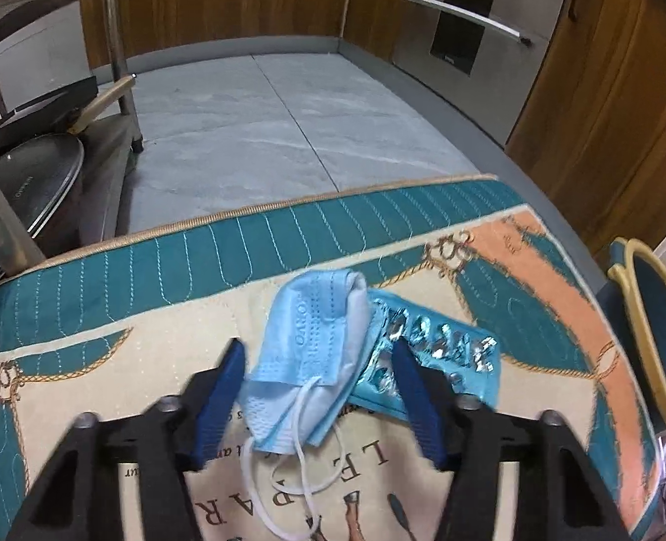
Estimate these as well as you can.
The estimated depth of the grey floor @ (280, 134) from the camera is 68.8 centimetres.
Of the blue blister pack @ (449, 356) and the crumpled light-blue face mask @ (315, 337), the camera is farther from the blue blister pack.
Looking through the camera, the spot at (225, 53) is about 105.3 centimetres away.
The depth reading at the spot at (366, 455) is 12.4 centimetres.
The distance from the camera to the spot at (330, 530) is 10.0 centimetres.
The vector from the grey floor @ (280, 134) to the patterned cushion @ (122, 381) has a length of 69.0 centimetres.
